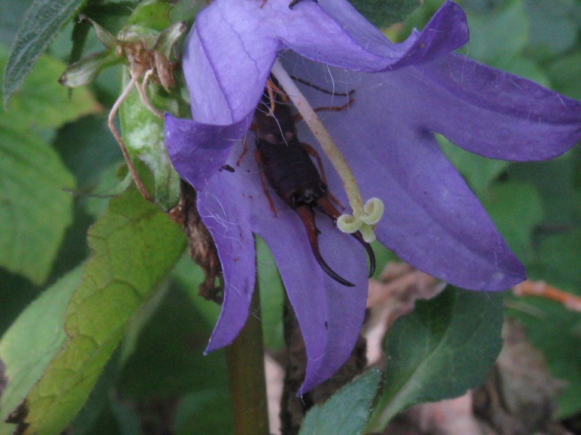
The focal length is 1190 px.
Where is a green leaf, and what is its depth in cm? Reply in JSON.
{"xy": [439, 350], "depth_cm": 10.5}
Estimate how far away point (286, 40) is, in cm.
8.3
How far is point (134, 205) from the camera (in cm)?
9.5
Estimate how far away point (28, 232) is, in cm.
13.8
